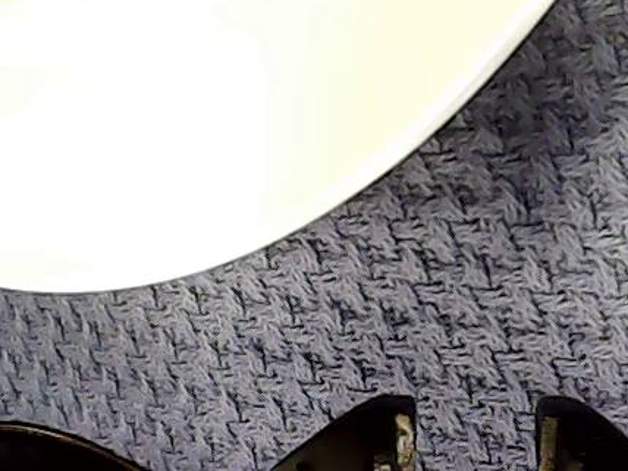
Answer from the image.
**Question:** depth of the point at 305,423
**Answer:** Its depth is about 0.159 metres.

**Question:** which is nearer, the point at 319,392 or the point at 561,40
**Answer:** I'd say the point at 561,40.

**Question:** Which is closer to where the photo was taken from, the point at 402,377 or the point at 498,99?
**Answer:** The point at 498,99, by the look of it.

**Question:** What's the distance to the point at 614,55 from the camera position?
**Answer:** Roughly 0.109 metres.

